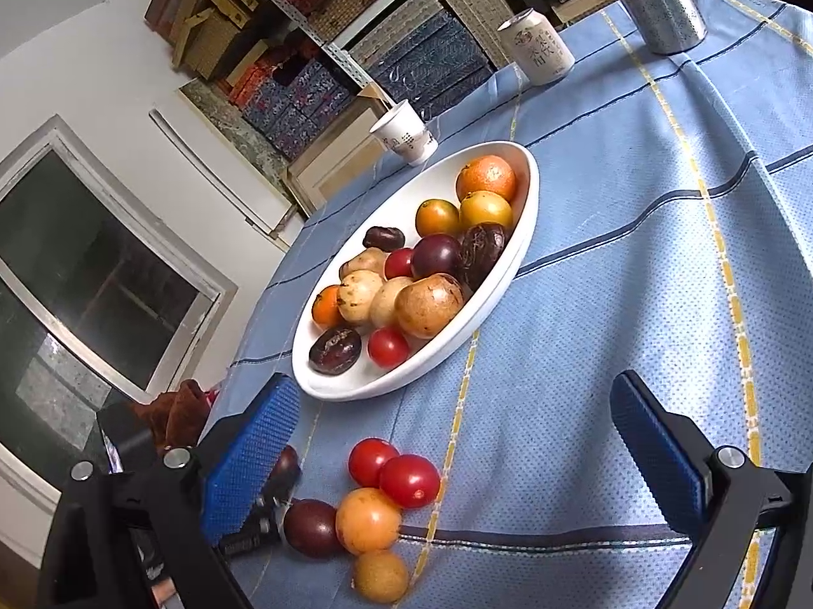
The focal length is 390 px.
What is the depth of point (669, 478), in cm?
6.9
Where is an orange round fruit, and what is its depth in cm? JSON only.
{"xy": [367, 519], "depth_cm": 16.4}
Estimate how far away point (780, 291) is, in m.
0.120
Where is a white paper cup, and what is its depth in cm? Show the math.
Pixel: (403, 141)
Edges: (391, 150), (422, 120)
Size in the image = √((422 − 391)² + (150 − 120)²) = 43 px
Physical size ≈ 6.2 cm
Depth = focal length × physical size ÷ size in the image = 390 × 6.2 ÷ 43 = 56.2 cm
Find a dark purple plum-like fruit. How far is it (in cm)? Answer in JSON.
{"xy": [311, 526], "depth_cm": 17.4}
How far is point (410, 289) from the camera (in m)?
0.230
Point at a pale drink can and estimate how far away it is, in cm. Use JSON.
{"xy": [536, 47], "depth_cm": 39.9}
